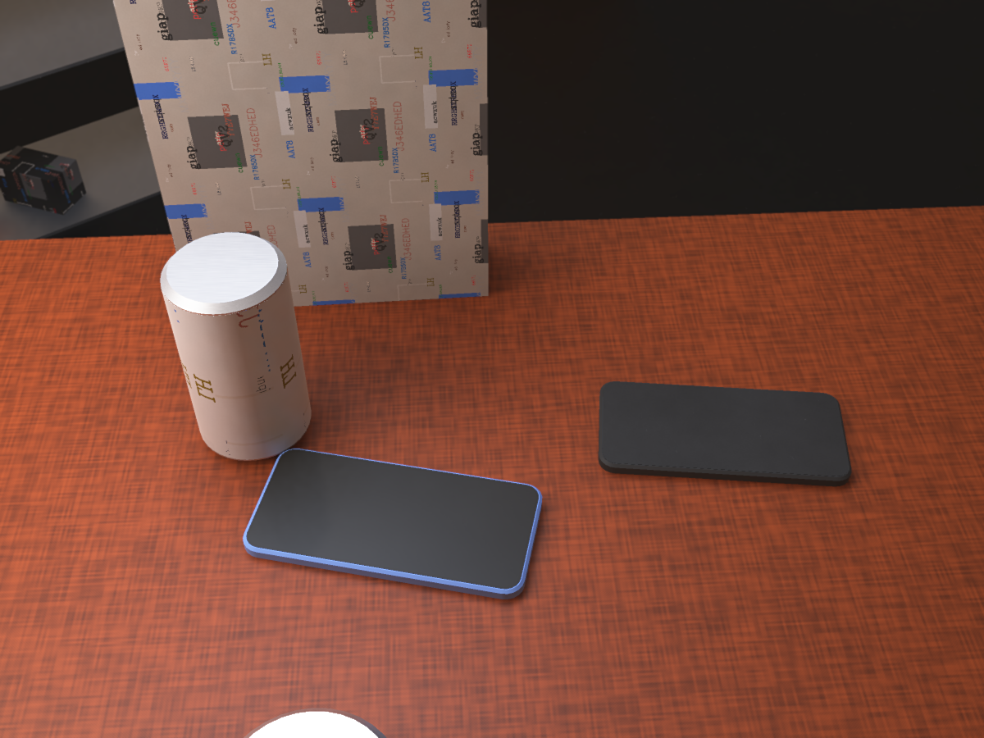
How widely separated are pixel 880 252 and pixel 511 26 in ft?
5.874

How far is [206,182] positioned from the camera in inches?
27.13

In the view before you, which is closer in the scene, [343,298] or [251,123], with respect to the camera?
[251,123]

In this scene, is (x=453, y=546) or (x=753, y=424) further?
(x=753, y=424)

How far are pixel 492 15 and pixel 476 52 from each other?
1941 millimetres

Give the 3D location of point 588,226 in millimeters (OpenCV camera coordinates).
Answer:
(69, -102, 825)

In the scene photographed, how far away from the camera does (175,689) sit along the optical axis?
22.24 inches

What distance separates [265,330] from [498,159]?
155.2cm

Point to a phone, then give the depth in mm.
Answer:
(722, 434), 672 mm

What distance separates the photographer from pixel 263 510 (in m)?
0.633

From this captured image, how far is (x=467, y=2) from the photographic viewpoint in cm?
62.1

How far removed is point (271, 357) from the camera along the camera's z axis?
0.618 meters

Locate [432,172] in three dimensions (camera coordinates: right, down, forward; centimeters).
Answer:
(-3.6, -11.9, 69.7)

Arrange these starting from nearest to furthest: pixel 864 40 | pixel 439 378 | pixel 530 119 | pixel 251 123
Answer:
pixel 251 123, pixel 439 378, pixel 530 119, pixel 864 40

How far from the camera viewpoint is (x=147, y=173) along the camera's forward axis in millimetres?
2068

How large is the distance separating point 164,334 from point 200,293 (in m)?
0.169

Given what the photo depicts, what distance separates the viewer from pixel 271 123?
2.179ft

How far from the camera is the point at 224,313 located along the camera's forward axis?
0.584m
